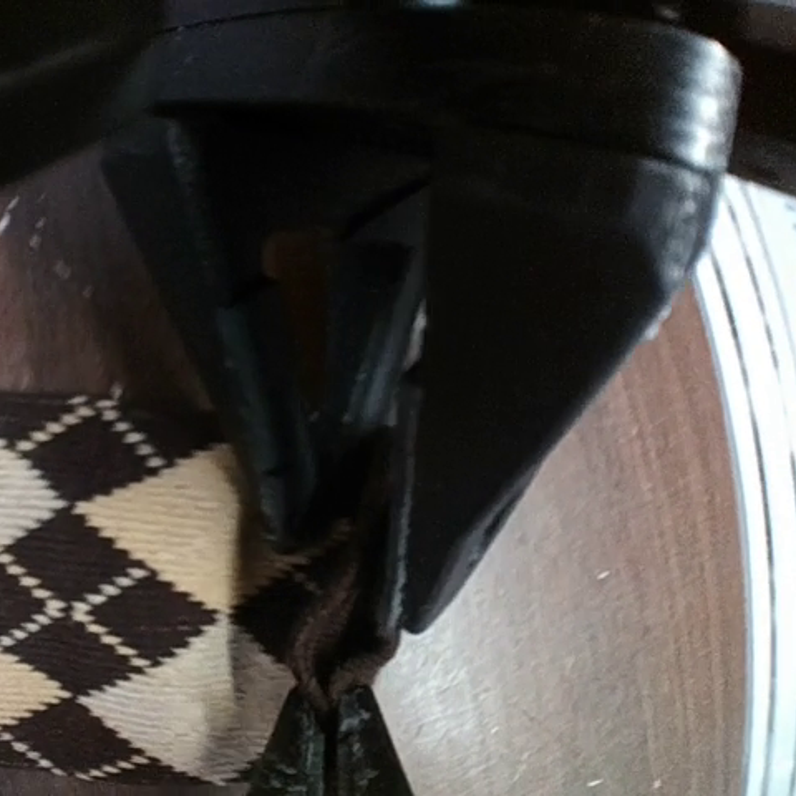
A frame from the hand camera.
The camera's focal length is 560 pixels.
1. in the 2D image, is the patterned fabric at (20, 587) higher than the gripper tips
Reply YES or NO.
YES
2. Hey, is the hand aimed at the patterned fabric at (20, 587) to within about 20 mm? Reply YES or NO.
NO
